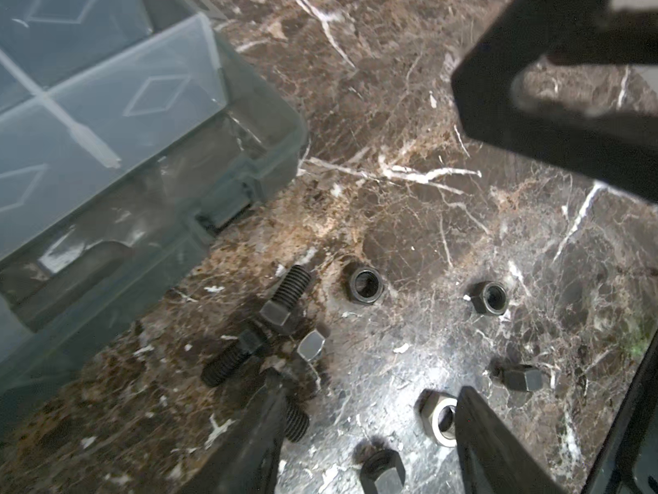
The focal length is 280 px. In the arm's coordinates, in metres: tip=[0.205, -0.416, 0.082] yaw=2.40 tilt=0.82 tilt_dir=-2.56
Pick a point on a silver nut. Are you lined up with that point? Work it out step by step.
Silver nut: pixel (441, 421)
Spot straight below the gripper: (338, 378)
Gap right in the picture ≈ 0.061 m
Gap up in the picture ≈ -0.023 m
Picture right, in the arm's axes = (cos(yaw), sin(yaw)) = (cos(2.40), sin(2.40)) = (-0.737, 0.675)
Picture up, in the arm's axes = (-sin(yaw), cos(yaw)) = (-0.675, -0.737)
Move = gap right × picture right + gap up × picture up = 0.061 × (-0.737, 0.675) + (-0.023) × (-0.675, -0.737) = (-0.029, 0.058) m
New position = tip + move = (0.205, -0.416) + (-0.029, 0.058) = (0.176, -0.358) m
Length of the move = √((-0.029)² + 0.058²) = 0.065 m
Lined up (within 0.02 m)? 0.065 ≥ 0.02, so no
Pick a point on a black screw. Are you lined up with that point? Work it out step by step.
Black screw: pixel (295, 421)
Spot straight below the gripper: (338, 378)
Gap right in the picture ≈ -0.023 m
Gap up in the picture ≈ -0.016 m
Picture right, in the arm's axes = (cos(yaw), sin(yaw)) = (cos(2.40), sin(2.40)) = (-0.737, 0.675)
Picture up, in the arm's axes = (-sin(yaw), cos(yaw)) = (-0.675, -0.737)
Move = gap right × picture right + gap up × picture up = -0.023 × (-0.737, 0.675) + (-0.016) × (-0.675, -0.737) = (0.028, -0.004) m
New position = tip + move = (0.205, -0.416) + (0.028, -0.004) = (0.233, -0.420) m
Length of the move = √(0.028² + (-0.004)²) = 0.028 m
Lined up (within 0.02 m)? 0.028 ≥ 0.02, so no
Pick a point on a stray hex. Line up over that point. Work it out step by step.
Stray hex: pixel (522, 379)
Spot straight below the gripper: (338, 378)
Gap right in the picture ≈ 0.109 m
Gap up in the picture ≈ -0.002 m
Picture right, in the arm's axes = (cos(yaw), sin(yaw)) = (cos(2.40), sin(2.40)) = (-0.737, 0.675)
Picture up, in the arm's axes = (-sin(yaw), cos(yaw)) = (-0.675, -0.737)
Move = gap right × picture right + gap up × picture up = 0.109 × (-0.737, 0.675) + (-0.002) × (-0.675, -0.737) = (-0.079, 0.075) m
New position = tip + move = (0.205, -0.416) + (-0.079, 0.075) = (0.126, -0.341) m
Length of the move = √((-0.079)² + 0.075²) = 0.109 m
Lined up already (within 0.02 m)? 0.109 ≥ 0.02, so no
